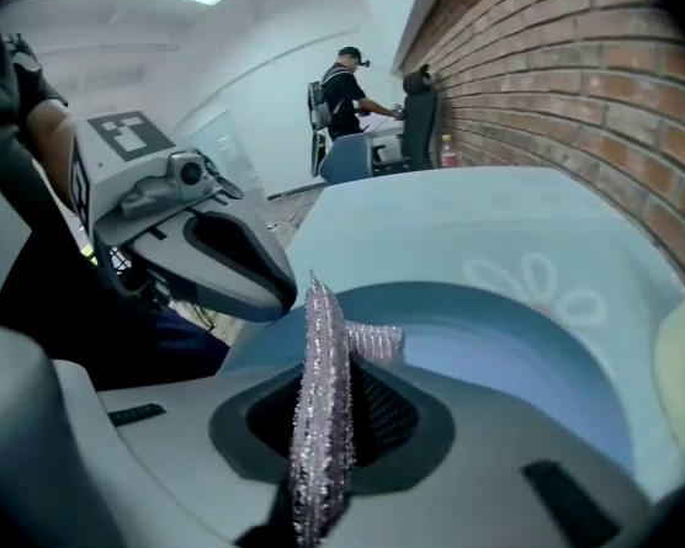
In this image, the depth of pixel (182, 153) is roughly 0.1 metres.
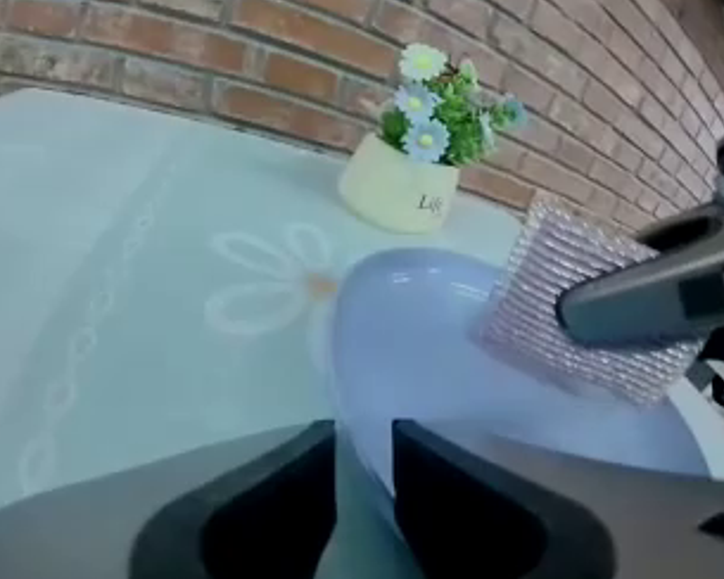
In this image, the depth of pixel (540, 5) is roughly 0.4 metres.
